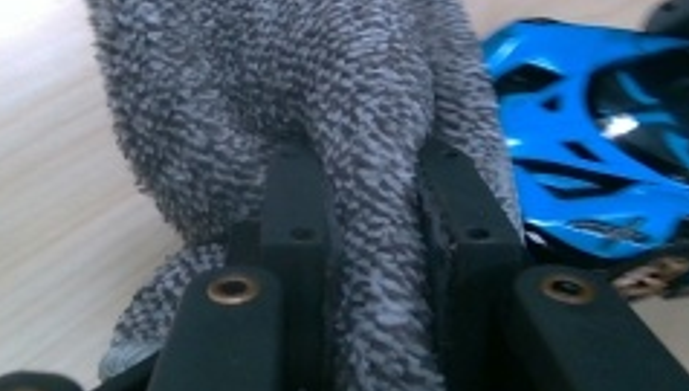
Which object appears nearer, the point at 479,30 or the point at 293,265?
the point at 293,265

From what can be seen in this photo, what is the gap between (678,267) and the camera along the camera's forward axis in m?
0.127

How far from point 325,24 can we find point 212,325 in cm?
5.8

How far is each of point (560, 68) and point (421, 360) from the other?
92mm

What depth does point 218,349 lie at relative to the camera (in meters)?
0.062

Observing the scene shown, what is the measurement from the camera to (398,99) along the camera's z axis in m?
0.096

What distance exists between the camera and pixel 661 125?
138mm

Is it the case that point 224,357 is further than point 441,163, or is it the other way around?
point 441,163

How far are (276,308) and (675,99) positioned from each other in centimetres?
11.6

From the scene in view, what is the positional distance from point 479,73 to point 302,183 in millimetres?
51

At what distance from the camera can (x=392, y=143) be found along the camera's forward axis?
9.3cm

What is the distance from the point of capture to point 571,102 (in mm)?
139

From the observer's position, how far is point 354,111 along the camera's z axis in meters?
0.094

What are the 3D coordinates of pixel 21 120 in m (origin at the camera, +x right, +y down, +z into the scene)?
(-0.116, -0.027, 0.218)

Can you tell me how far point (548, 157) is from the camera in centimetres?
12.4

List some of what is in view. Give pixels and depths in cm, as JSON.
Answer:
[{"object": "grey cloth", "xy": [270, 50], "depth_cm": 10.4}]

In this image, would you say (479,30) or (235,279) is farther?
(479,30)

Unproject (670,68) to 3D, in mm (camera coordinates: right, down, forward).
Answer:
(75, -30, 149)
